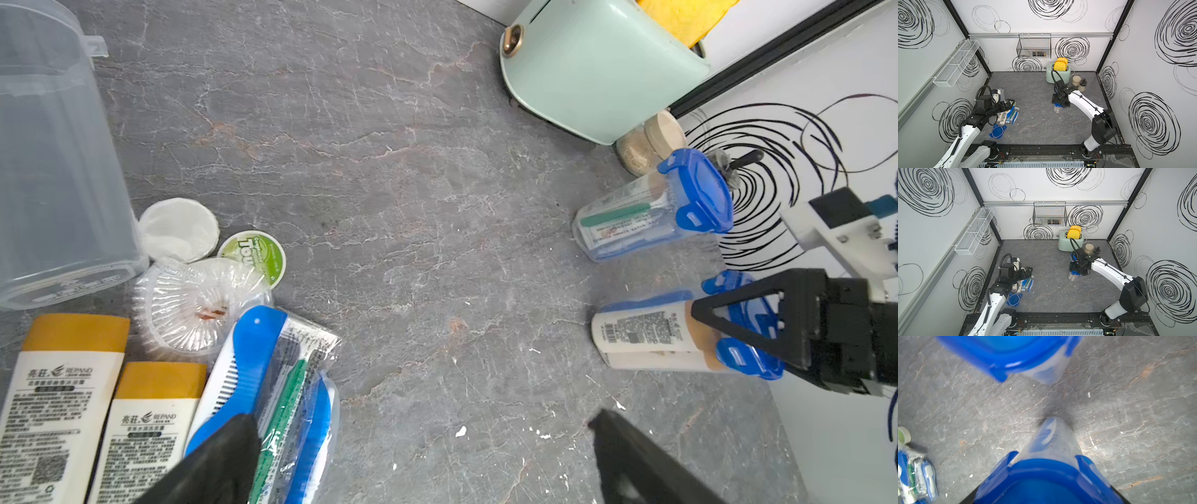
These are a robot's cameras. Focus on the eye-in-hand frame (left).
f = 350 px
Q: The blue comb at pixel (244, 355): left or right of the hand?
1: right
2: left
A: 2
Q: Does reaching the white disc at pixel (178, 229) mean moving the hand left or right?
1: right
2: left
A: 2
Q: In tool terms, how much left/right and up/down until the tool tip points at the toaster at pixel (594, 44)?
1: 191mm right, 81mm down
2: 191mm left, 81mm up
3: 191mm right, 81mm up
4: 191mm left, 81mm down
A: 3
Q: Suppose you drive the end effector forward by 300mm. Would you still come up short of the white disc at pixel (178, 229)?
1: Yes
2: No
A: 2
